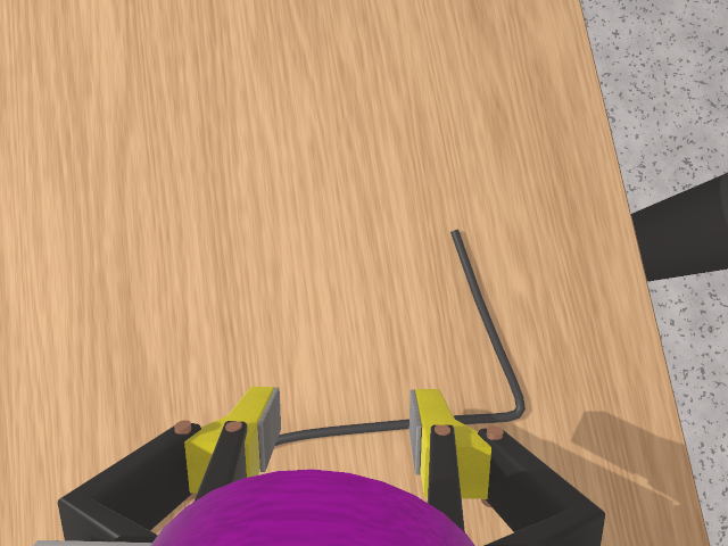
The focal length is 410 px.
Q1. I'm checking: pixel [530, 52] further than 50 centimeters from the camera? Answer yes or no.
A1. no

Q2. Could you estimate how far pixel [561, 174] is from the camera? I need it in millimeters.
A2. Estimated at 235 millimeters.

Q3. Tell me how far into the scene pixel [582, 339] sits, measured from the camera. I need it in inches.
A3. About 8.8 inches from the camera.

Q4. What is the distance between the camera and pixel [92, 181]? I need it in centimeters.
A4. It's roughly 23.9 centimeters from the lens.

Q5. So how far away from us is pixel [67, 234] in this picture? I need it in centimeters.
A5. It's about 23.6 centimeters away.

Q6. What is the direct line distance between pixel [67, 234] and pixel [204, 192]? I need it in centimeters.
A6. About 8.1 centimeters apart.

